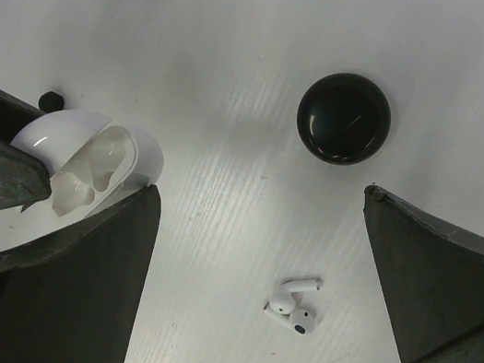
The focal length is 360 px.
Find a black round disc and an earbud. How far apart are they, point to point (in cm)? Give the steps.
Black round disc: pixel (344, 111), depth ≈ 18.5 cm
Earbud: pixel (282, 303), depth ≈ 22.0 cm
Offset across the image ≈ 11.8 cm
Depth offset = 22.0 - 18.5 = 3.5 cm
Distance = √(offset across the image² + depth offset²) = √(11.8² + 3.5²) = 12.3 cm
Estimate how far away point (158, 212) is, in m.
0.147
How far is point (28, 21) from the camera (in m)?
0.255
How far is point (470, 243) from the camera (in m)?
0.086
